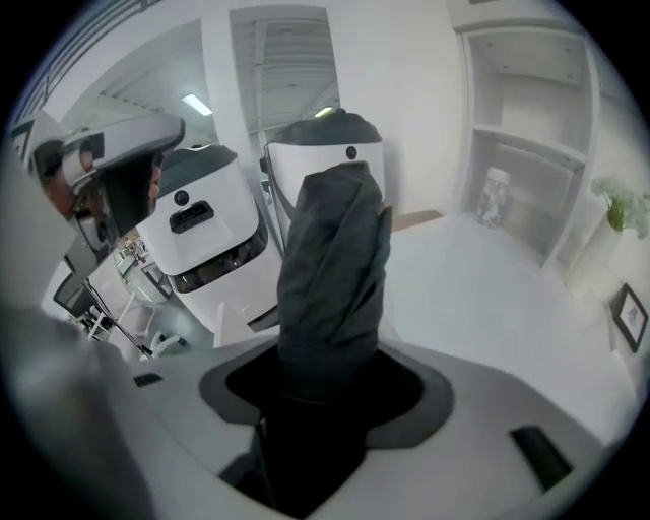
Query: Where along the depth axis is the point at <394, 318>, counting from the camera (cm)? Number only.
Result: 17.9
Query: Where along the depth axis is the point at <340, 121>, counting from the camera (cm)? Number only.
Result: 45.6
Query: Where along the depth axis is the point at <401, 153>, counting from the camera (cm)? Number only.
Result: 66.2
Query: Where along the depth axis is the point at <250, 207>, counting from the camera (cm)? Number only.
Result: 60.1
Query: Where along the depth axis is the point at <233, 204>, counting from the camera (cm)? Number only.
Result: 52.1
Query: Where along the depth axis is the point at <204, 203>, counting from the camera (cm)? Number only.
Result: 44.2
